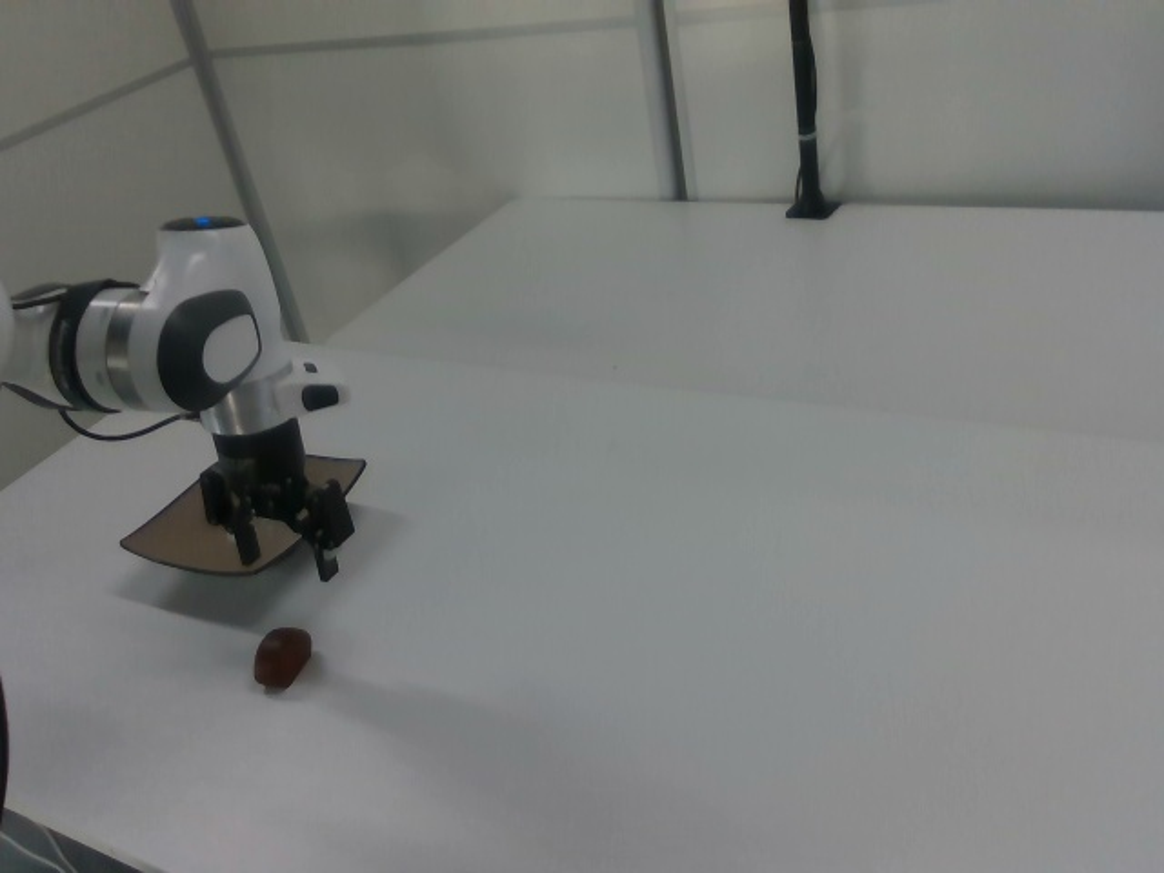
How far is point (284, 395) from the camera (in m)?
0.96
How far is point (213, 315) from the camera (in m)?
0.85
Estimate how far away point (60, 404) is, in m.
0.89
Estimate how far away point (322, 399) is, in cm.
98.3
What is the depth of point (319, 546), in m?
1.03
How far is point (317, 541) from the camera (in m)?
1.02
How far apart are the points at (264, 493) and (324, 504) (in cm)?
6.7
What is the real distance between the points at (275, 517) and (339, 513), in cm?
6.5
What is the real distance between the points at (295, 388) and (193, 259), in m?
0.15
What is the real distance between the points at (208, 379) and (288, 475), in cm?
17.2
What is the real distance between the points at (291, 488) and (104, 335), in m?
0.23
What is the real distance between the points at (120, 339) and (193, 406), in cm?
7.3
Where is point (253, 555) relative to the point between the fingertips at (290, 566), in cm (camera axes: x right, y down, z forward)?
-4.0, -0.9, 1.5
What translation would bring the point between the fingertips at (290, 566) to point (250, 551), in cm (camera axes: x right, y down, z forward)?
-4.2, -1.3, 0.9
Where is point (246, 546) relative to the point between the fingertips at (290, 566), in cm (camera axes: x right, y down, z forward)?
-4.4, -1.9, 0.3
